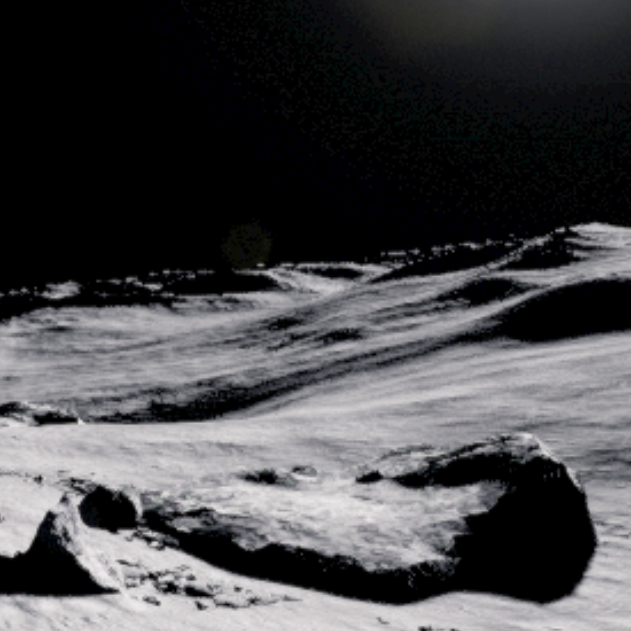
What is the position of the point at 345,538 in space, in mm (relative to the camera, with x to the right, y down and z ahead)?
(1160, 10830, 35278)

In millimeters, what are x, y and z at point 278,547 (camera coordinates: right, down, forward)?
(-1885, 10911, 33584)

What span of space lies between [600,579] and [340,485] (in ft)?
56.6

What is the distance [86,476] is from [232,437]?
24.8 metres

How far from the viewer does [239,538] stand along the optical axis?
113 ft

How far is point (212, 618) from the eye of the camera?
922 inches

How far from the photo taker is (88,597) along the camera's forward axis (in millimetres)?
22493

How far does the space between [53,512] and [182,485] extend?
28.0 m

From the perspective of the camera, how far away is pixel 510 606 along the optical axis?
3149cm

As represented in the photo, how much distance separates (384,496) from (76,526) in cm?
2424

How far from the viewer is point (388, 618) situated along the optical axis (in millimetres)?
27911

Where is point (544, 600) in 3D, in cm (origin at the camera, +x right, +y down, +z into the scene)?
(932, 1229, 3285)

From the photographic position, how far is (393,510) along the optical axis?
41.3m

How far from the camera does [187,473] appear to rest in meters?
57.2

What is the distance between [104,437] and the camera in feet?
245

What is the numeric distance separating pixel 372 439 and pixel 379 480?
2411 centimetres

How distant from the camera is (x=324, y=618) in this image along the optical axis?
26319mm

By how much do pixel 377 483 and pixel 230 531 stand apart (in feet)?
51.2
